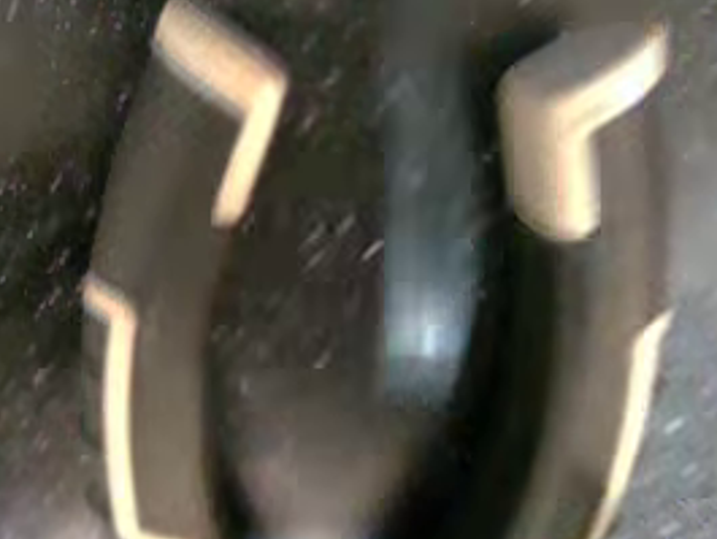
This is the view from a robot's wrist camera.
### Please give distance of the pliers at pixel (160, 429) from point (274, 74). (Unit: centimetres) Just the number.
4.0

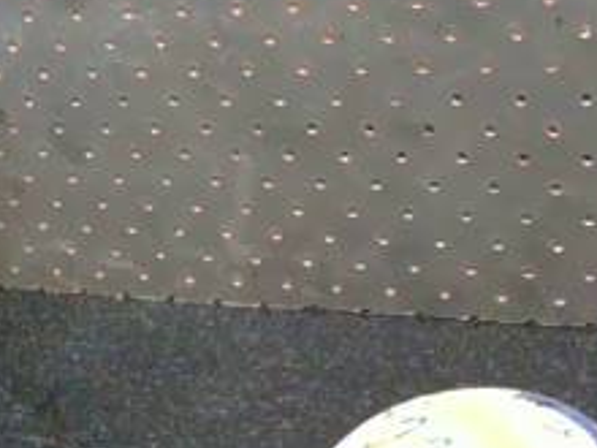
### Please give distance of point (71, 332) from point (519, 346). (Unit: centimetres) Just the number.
22.5

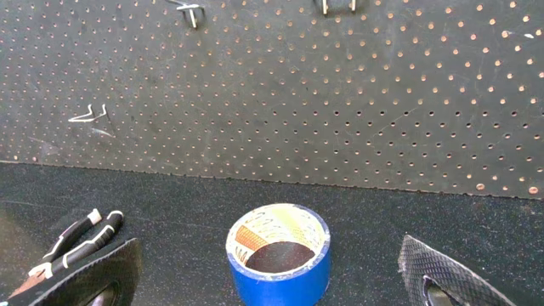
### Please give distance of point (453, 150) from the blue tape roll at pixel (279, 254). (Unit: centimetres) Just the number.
23.7

